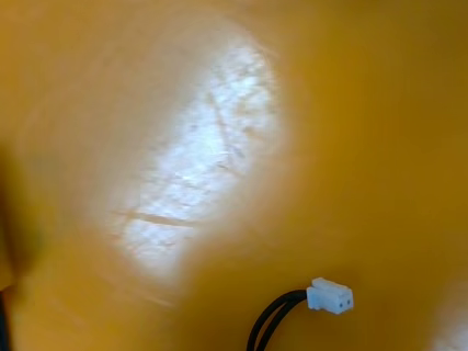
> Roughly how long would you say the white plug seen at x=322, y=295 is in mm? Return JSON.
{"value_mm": 10}
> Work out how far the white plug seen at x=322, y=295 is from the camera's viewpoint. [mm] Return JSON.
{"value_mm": 92}
